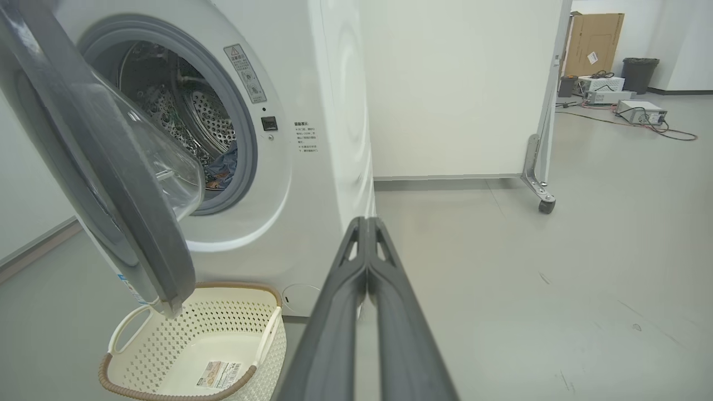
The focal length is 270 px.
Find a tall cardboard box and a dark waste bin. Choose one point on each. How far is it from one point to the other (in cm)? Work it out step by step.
Tall cardboard box: pixel (595, 28), depth ~ 214.0 cm
Dark waste bin: pixel (639, 67), depth ~ 209.7 cm
Gap in the image plane ~ 47.8 cm
Depth gap = 214.0 - 209.7 = 4.3 cm
Distance = sqrt(gap in the image plane**2 + depth gap**2) = sqrt(47.8**2 + 4.3**2) = 48.0 cm
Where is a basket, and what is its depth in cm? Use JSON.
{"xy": [204, 357], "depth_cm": 58.2}
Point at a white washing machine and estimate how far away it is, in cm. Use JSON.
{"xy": [204, 134], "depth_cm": 79.2}
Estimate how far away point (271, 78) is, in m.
0.360
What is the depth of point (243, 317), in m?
0.600
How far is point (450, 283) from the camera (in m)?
0.704
